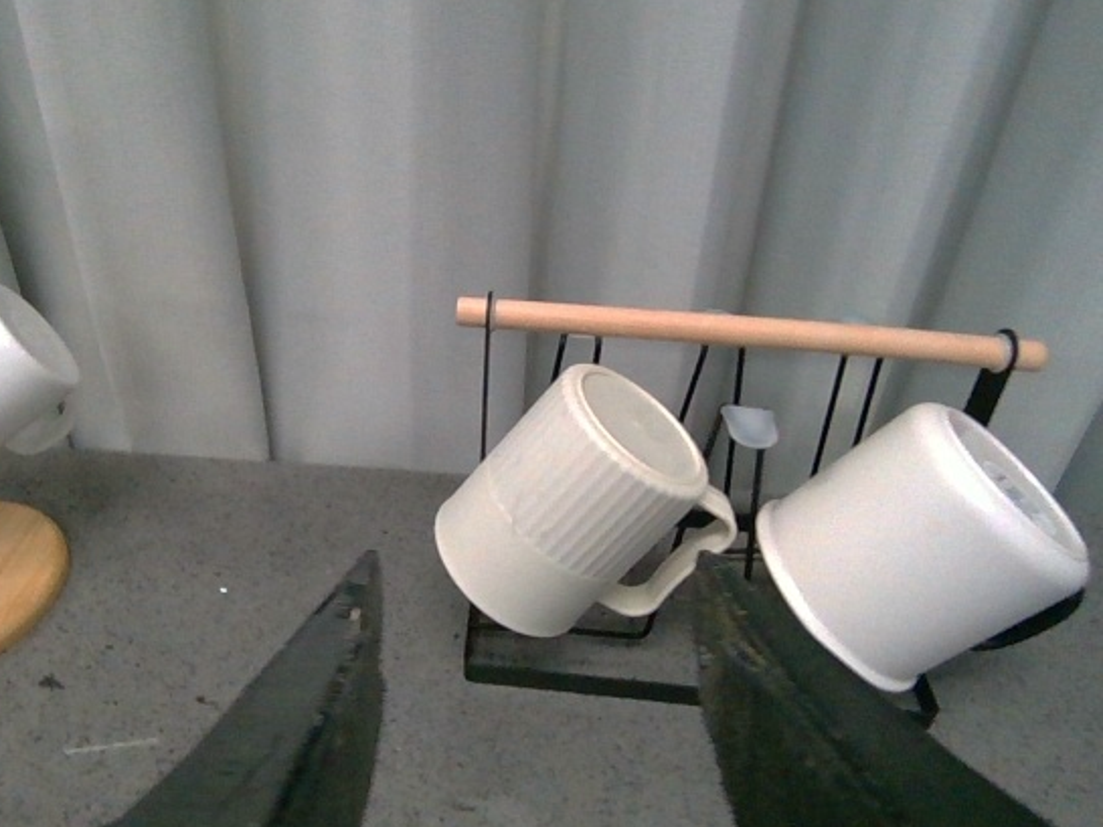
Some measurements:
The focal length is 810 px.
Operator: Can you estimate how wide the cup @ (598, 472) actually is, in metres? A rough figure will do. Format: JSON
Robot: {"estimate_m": 0.11}
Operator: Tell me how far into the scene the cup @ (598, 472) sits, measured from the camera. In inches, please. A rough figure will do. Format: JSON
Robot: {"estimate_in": 12}
